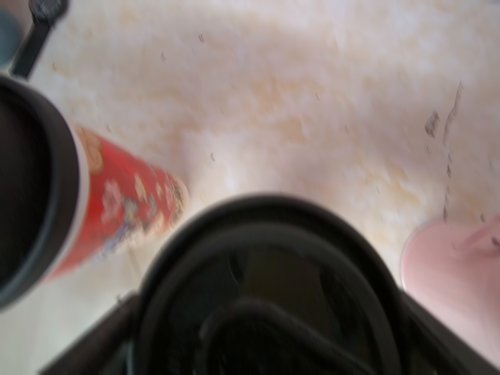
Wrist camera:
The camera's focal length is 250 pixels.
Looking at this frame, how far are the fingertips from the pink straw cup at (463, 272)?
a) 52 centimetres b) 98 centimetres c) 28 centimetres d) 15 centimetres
d
